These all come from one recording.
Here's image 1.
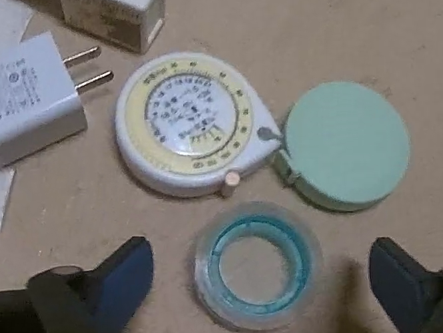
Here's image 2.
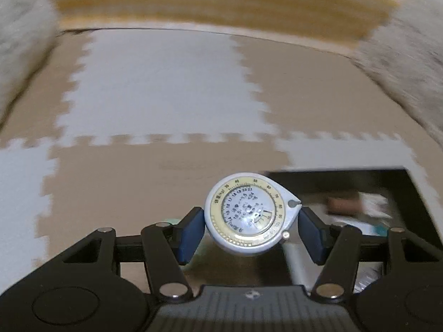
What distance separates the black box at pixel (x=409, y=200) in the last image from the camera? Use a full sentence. Along the camera's viewing axis, the black box at pixel (x=409, y=200) in the last image is 28.0 cm out.
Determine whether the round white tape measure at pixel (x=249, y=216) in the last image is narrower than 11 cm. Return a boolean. True
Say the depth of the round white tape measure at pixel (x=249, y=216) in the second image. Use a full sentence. The round white tape measure at pixel (x=249, y=216) in the second image has a depth from the camera of 14.5 cm.
